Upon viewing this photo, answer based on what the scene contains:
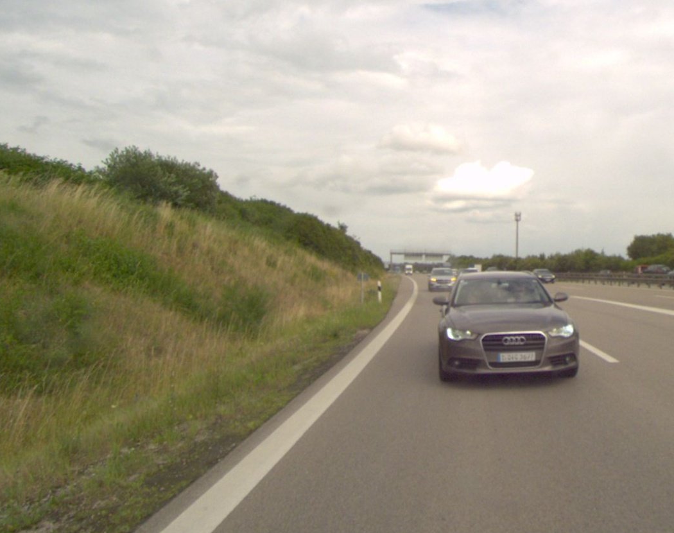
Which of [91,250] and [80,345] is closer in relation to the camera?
[80,345]

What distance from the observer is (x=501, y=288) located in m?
8.99

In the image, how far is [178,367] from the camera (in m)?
12.6

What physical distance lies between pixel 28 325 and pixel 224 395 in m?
4.03

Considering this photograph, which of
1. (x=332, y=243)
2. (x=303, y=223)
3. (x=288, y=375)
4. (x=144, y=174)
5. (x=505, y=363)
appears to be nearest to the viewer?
(x=505, y=363)

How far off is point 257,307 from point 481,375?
1042 centimetres

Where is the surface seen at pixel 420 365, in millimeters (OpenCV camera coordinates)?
(1498, 1681, 9835)

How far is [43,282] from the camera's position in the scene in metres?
13.2

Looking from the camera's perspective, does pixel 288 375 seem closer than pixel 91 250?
Yes

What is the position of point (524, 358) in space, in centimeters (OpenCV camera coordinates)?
(243, 118, 711)

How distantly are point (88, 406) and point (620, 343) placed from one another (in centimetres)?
948

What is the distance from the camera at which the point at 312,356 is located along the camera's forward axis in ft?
39.8

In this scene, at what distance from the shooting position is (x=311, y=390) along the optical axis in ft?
28.7

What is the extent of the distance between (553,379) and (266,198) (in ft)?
227

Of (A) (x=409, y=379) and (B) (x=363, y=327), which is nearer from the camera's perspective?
(A) (x=409, y=379)

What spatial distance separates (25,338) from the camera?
9552 millimetres

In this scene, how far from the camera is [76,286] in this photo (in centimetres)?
1430

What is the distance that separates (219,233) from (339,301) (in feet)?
22.6

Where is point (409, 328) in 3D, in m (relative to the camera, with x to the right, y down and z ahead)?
(2.15, 1.69, 15.95)

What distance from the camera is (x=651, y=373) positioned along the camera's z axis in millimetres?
7852

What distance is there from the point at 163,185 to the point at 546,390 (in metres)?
43.7

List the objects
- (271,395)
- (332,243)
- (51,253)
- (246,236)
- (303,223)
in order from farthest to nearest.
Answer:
(332,243) → (303,223) → (246,236) → (51,253) → (271,395)

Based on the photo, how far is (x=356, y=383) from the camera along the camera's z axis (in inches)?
349
